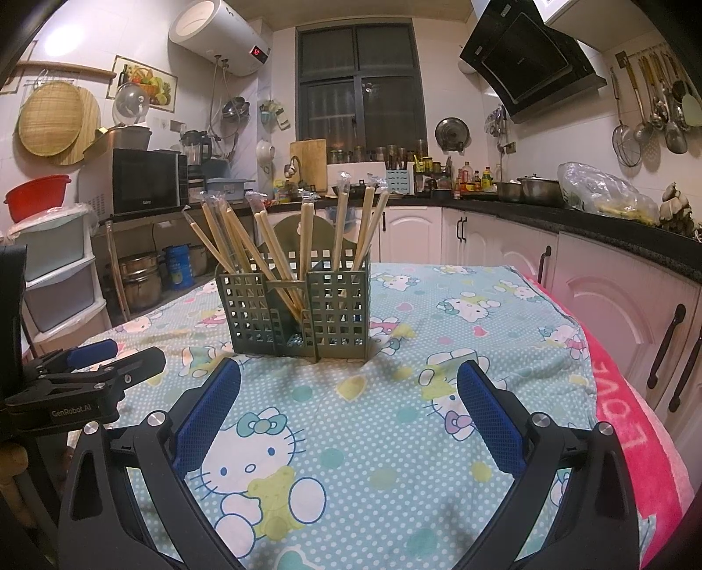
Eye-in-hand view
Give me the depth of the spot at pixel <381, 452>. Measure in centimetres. 17.4 cm
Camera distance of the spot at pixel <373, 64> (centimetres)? 185.3 cm
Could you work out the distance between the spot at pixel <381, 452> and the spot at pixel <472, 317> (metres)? 0.274 m
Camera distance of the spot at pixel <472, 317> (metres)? 0.380 m
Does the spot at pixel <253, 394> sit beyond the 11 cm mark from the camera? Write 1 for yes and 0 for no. 1
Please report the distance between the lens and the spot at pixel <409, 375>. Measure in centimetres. 26.1 cm
